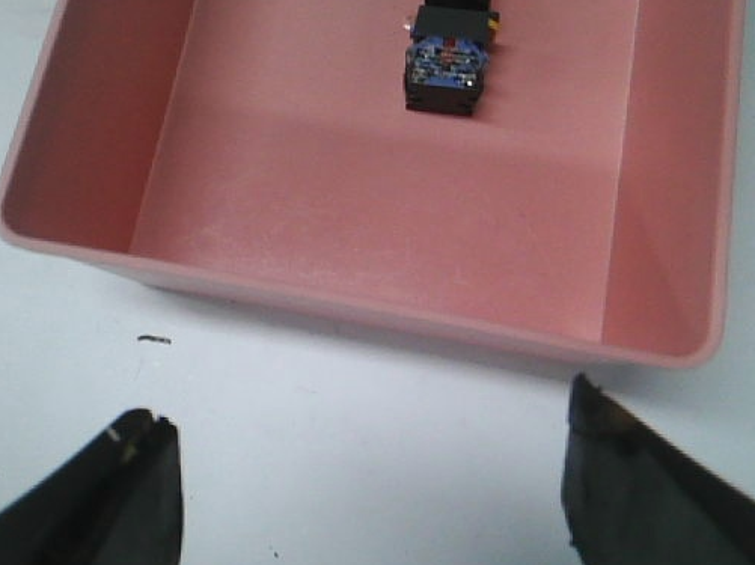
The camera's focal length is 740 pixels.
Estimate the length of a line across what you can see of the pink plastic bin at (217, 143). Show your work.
Real size ≈ 23.6 cm
Opposite edges: (28, 95), (732, 140)
Size in pixels = √((732 − 28)² + (140 − 95)²) = 705 px
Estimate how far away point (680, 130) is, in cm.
27.9
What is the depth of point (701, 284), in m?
0.238
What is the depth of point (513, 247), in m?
0.341
